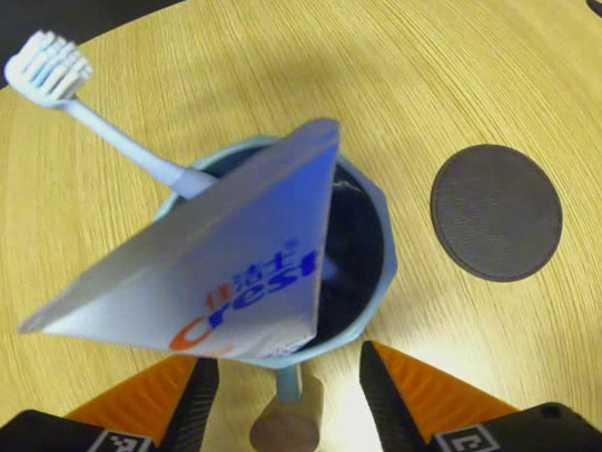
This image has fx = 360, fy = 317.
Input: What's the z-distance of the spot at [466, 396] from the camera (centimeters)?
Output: 8.9cm.
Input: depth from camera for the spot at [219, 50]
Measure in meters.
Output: 0.329m.
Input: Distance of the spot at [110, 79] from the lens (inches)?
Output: 13.0in.
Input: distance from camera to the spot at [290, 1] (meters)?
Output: 0.330m.
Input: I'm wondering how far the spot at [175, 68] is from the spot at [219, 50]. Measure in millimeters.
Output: 53mm.
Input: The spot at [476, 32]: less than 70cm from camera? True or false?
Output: True.
